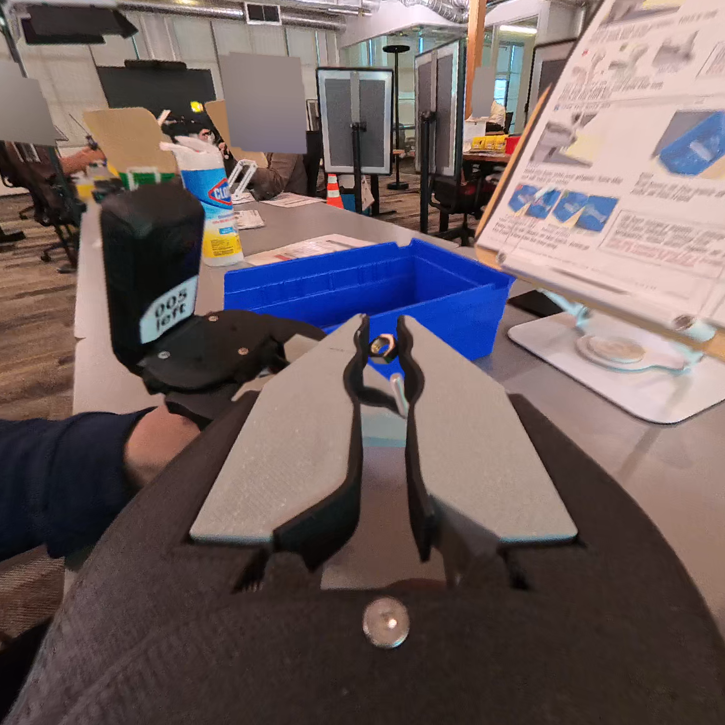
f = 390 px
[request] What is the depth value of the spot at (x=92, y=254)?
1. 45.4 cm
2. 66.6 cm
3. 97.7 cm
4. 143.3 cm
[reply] 3. 97.7 cm
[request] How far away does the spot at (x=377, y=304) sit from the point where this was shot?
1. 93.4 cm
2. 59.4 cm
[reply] 2. 59.4 cm
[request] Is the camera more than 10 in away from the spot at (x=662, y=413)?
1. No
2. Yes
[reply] 2. Yes
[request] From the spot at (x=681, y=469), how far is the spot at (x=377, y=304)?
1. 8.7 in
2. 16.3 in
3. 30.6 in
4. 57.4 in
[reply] 2. 16.3 in
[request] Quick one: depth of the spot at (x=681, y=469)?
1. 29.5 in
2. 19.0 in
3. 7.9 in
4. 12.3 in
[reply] 4. 12.3 in
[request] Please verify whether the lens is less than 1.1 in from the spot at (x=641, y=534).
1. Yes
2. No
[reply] 2. No
